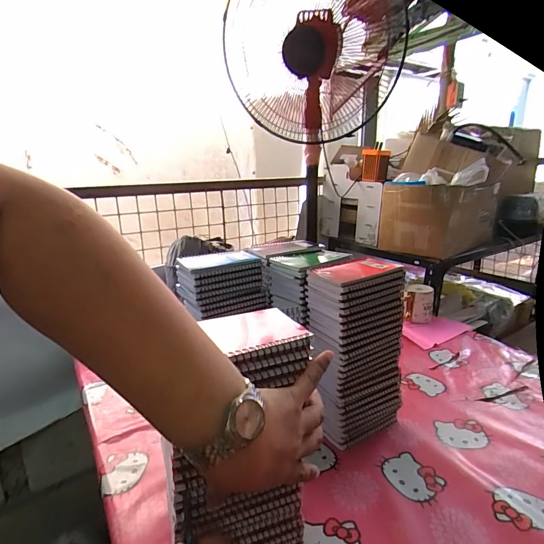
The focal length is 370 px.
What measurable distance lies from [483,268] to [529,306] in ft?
1.112

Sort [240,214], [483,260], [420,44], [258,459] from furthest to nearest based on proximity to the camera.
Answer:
1. [483,260]
2. [420,44]
3. [240,214]
4. [258,459]

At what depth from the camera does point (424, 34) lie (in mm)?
1512

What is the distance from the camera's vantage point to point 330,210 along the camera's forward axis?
4.601 feet

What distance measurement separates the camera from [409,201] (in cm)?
108.2

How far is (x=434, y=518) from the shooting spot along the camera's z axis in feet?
1.542

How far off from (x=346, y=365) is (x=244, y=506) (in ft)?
0.827

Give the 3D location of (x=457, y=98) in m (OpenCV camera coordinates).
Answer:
(0.858, -0.803, 1.694)

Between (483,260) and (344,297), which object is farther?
(483,260)

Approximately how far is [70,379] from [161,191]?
1.933ft

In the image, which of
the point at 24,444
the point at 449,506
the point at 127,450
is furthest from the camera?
the point at 24,444

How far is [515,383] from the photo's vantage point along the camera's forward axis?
74.1 cm

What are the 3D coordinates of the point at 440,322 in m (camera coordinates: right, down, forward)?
(0.472, 0.142, 1.022)

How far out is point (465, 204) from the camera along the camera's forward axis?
108.1cm

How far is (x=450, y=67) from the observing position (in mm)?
1641

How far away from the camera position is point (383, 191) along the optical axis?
1167 mm

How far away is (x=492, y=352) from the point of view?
863mm

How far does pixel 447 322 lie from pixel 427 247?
0.734 ft

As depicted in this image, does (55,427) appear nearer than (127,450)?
No

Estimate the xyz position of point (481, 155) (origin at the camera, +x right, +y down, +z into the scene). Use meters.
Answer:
(0.595, -0.331, 1.038)

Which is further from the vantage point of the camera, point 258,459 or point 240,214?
point 240,214

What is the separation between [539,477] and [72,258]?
0.659 metres

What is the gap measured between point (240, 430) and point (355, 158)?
1.303 meters
